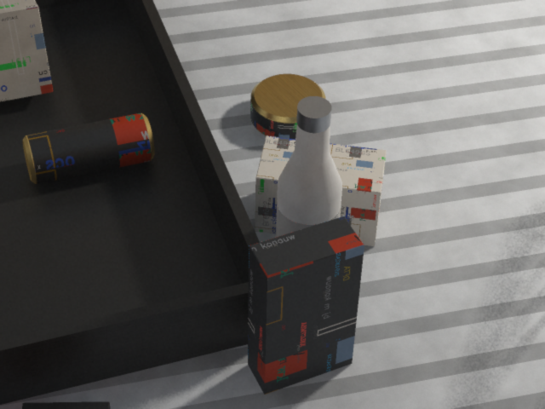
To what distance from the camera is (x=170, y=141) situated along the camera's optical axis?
1380mm

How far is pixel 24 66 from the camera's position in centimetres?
138.1

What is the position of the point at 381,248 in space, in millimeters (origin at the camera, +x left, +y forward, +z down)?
(-113, 1274, 45)

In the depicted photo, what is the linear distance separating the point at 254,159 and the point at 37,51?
272 millimetres

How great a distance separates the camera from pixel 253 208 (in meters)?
1.312

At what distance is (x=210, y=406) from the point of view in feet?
3.702

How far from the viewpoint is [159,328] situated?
3.684ft

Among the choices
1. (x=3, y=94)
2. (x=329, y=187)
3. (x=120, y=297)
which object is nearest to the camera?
(x=329, y=187)

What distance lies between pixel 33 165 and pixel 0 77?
0.471 feet

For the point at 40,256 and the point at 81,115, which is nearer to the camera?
the point at 40,256

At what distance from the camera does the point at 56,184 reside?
132.7 cm

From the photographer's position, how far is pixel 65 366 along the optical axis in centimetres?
111.7

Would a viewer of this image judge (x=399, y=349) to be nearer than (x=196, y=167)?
Yes

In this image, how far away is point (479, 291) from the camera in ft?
4.051

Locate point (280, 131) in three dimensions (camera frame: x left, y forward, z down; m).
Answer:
(-0.009, 1.375, -0.081)

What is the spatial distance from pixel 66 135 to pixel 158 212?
0.127 m

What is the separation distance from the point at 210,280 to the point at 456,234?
10.41 inches
